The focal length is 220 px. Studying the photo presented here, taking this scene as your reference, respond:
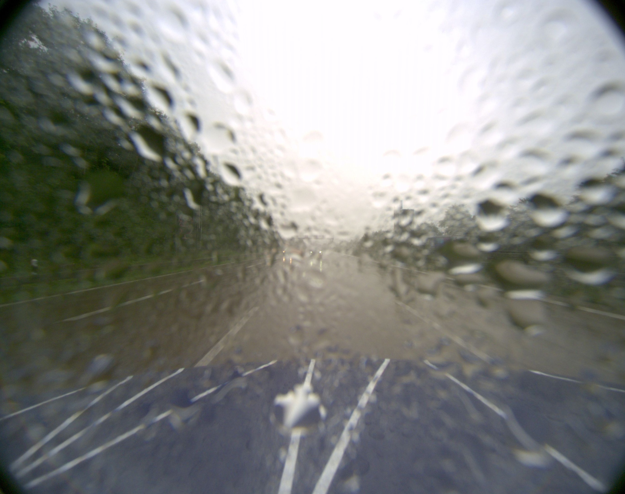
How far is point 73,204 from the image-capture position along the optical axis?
670 inches

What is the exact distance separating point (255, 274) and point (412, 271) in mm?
10217

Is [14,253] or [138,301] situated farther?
[14,253]

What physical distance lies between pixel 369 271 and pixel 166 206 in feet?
86.3

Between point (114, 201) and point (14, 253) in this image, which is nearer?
point (14, 253)

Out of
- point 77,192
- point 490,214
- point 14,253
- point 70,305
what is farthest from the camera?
point 490,214

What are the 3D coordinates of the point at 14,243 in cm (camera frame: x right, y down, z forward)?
(-1362, -28, 1000)

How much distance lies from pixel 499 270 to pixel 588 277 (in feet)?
7.54

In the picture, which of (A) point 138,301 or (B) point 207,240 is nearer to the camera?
(A) point 138,301

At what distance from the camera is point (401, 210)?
2144cm

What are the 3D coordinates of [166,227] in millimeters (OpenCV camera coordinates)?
(-15798, -2373, 23457)

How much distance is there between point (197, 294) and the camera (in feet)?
27.1

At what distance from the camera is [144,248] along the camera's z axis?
18751 mm

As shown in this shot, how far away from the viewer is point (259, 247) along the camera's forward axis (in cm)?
5912

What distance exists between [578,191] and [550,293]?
1297 inches

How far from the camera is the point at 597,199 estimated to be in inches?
926

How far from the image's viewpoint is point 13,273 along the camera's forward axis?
10151 mm

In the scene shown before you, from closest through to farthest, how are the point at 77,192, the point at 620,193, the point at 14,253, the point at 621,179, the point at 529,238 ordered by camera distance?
the point at 14,253 → the point at 77,192 → the point at 620,193 → the point at 621,179 → the point at 529,238

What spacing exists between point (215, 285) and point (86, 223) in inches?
475

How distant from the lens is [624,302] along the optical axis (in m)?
5.15

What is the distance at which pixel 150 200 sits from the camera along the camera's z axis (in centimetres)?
2918

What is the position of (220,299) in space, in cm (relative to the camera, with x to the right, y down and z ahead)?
(-314, 167, 738)

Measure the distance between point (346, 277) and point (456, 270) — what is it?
18.6 feet
